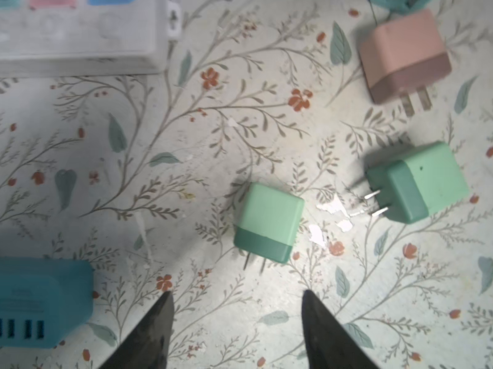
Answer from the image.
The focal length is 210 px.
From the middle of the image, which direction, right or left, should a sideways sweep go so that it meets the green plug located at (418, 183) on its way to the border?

right

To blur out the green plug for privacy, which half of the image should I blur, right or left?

right

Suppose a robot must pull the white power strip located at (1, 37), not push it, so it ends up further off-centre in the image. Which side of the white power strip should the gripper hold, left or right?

left

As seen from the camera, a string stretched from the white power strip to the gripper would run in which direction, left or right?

right

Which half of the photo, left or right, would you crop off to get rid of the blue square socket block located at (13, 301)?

left

